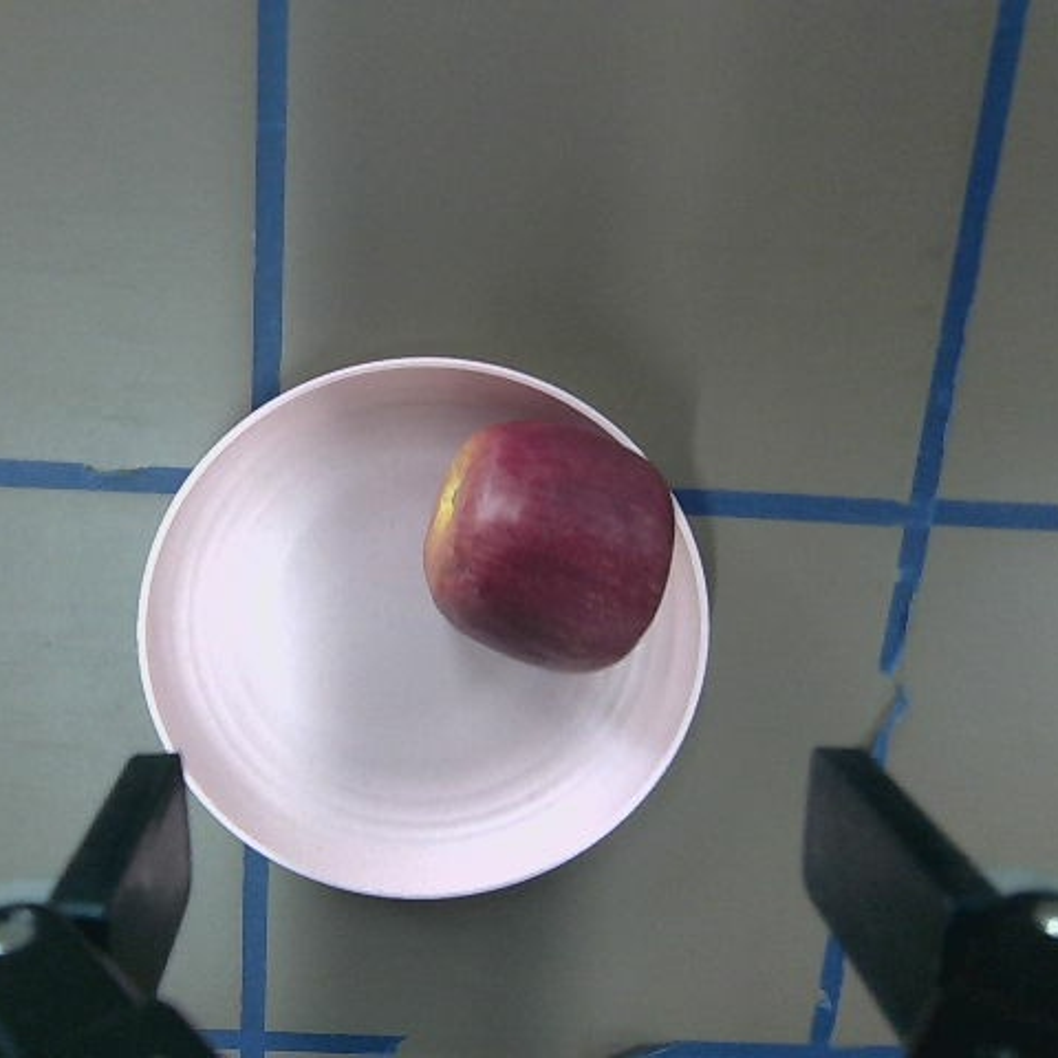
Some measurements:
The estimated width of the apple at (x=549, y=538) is 7.5 cm.
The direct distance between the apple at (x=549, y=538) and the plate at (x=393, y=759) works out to 13.7 cm.
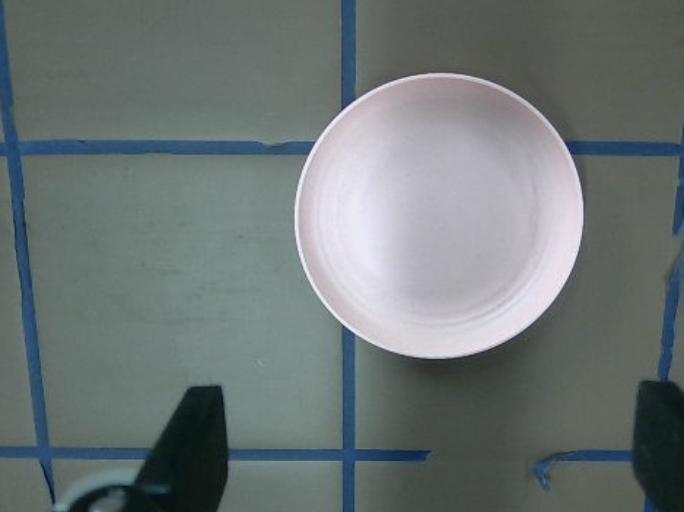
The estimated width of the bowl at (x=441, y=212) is 19.6 cm.
